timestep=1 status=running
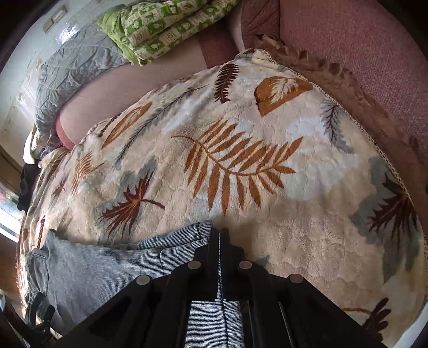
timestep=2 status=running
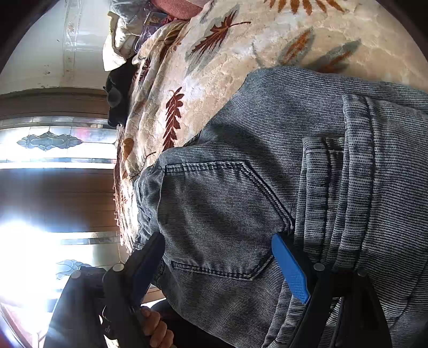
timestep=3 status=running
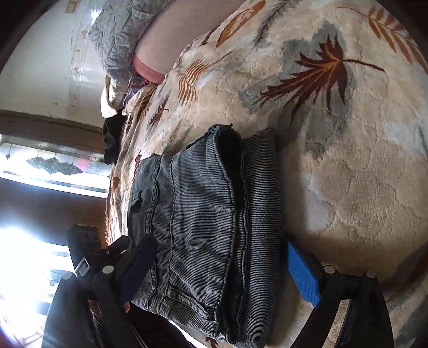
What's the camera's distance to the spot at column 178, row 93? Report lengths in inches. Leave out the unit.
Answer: 9.7
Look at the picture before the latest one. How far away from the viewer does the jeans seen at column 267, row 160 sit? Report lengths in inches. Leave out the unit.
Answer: 3.7
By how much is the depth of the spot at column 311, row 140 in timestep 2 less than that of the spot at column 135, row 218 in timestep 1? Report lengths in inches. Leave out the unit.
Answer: 4.8
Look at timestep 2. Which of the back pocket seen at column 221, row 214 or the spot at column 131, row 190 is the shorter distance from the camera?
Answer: back pocket seen at column 221, row 214
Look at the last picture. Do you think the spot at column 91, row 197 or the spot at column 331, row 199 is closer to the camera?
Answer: spot at column 331, row 199
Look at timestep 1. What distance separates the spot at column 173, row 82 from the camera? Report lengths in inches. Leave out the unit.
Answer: 15.9
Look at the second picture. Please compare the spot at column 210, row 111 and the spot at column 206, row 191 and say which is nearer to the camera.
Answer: spot at column 206, row 191
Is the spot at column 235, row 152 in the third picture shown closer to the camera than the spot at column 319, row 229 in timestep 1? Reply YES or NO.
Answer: YES
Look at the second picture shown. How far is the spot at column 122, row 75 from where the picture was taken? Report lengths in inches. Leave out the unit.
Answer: 18.6
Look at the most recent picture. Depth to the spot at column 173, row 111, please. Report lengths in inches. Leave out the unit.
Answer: 9.5
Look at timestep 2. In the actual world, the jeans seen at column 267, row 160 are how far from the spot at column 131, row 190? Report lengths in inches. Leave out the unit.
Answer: 14.9
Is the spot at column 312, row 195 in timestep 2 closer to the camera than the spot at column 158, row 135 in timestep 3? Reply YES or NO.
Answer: YES
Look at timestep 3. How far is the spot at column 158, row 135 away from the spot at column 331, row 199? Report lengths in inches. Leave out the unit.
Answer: 10.9
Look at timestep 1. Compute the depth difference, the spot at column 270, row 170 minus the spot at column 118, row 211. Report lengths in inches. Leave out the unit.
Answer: -1.4
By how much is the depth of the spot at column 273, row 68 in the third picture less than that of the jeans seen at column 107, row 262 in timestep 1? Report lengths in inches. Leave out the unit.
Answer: 2.2
